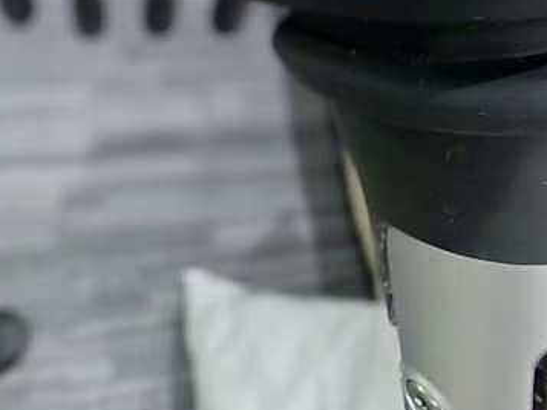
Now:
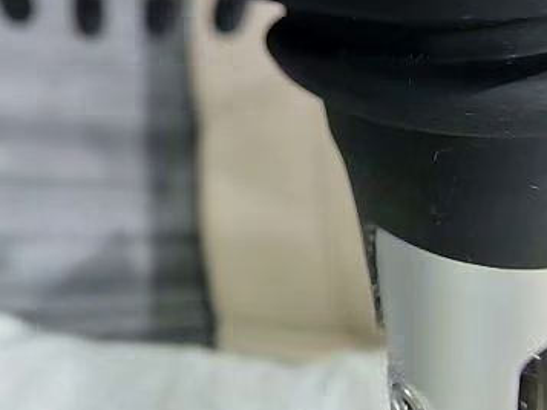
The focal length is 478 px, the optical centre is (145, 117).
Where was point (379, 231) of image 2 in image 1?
on the gripper
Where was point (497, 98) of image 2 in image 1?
on the gripper
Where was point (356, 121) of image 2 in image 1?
on the gripper
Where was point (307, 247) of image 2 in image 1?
hidden
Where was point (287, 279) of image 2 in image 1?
hidden
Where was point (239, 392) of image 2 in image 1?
hidden
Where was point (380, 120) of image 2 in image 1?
on the gripper
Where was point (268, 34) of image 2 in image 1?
on the gripper
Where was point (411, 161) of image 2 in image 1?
on the gripper
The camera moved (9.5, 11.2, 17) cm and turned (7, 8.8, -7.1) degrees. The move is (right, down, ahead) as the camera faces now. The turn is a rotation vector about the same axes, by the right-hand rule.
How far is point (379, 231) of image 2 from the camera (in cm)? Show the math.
Same point in image 1: it moves with the camera, so can't triangulate
Estimated depth ≈ 9.6 cm
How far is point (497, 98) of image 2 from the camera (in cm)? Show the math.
Same point in image 1: it moves with the camera, so can't triangulate
Estimated depth ≈ 6.2 cm
